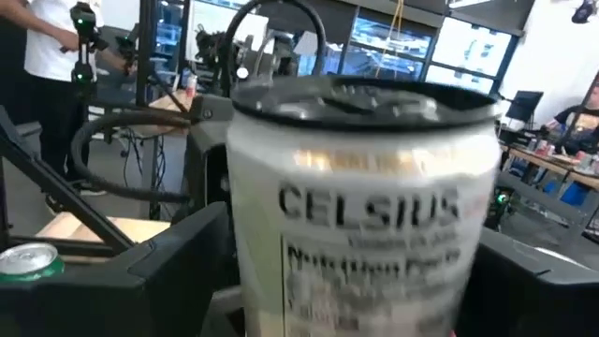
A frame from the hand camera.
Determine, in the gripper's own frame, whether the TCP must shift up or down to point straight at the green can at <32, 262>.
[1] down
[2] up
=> 1
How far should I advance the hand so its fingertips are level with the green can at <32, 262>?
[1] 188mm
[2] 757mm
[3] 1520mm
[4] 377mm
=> 1
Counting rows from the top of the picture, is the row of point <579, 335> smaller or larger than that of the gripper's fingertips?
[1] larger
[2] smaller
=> 1
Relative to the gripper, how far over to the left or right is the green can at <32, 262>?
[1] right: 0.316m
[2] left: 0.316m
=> 2
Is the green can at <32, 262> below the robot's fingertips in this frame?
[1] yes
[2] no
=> 1
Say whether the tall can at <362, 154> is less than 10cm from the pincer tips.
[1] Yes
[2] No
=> 1
